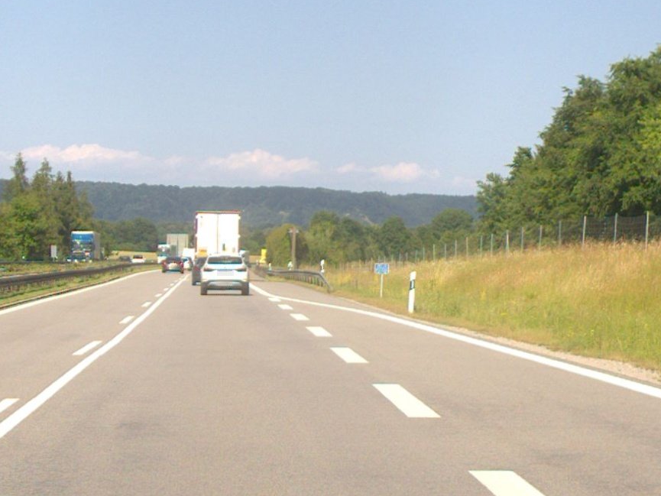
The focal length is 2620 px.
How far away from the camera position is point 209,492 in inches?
644

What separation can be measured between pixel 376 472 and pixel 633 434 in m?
4.71

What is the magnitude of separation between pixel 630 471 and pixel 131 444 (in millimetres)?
4096

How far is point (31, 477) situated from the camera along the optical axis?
17.4m

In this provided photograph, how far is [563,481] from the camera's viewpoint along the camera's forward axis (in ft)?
57.0

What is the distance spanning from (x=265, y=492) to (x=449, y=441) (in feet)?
15.4

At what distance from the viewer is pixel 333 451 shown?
19.5 meters

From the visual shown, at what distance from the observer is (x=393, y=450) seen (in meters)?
19.9

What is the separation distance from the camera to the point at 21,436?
20.9m

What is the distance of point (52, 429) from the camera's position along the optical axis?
21947 mm

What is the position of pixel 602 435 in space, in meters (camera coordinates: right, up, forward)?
(2.26, -1.54, 21.81)

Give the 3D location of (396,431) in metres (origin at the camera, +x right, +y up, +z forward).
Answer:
(0.55, -1.53, 21.95)

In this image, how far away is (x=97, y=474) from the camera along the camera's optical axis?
1761 centimetres

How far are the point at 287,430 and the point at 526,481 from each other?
5061 millimetres

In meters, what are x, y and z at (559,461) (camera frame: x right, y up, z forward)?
(1.66, -1.54, 19.01)

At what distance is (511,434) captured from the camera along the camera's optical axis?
21.6 m
